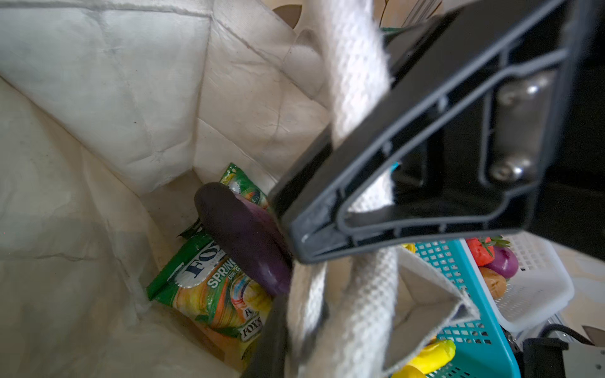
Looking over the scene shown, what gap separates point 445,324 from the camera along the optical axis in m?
0.11

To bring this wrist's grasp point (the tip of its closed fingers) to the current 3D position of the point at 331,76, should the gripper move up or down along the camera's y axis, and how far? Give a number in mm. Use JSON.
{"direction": "up", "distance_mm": 77}

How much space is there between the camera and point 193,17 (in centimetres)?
14.1

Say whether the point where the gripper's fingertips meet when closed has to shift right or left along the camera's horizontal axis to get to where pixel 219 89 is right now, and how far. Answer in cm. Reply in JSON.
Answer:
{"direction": "left", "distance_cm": 7.3}

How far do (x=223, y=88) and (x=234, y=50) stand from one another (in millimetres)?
35

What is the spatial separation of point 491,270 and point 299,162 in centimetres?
56.9

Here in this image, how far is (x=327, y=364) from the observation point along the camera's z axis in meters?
0.06

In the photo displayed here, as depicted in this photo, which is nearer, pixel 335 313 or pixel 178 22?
pixel 335 313

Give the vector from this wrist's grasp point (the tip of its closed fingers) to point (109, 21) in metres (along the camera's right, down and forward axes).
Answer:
(-0.107, -0.138, 0.023)

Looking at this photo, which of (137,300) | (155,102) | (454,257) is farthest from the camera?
(454,257)

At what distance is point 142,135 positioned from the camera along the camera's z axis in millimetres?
198

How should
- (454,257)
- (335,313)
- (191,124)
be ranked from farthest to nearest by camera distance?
(454,257) → (191,124) → (335,313)

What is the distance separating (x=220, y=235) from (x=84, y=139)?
13.5 centimetres

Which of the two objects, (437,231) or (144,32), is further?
(144,32)

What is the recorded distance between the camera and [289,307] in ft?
0.25

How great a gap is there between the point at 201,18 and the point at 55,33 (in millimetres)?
76

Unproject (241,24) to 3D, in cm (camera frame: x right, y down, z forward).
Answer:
(-4.2, -10.7, 14.6)

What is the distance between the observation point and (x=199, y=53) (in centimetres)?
16.3

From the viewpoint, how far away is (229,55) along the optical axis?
0.16 metres

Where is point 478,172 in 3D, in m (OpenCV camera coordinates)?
(0.050, -0.004, 0.059)

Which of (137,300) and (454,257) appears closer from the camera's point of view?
(137,300)

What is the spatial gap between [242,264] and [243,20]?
20.6 cm

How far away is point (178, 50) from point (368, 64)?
16.0 centimetres

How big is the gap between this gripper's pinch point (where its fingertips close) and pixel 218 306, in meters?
0.16

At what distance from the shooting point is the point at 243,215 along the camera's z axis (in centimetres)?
24.0

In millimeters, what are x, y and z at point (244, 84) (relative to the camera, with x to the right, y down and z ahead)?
(-48, -82, 176)

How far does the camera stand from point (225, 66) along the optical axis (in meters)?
0.17
